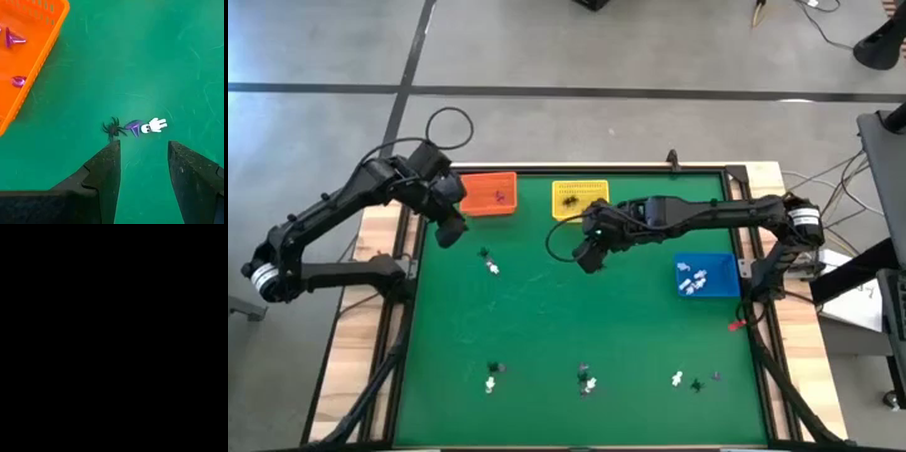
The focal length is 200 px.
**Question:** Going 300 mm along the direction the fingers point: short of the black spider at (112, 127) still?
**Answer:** no

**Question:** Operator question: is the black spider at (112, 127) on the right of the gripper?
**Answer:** no

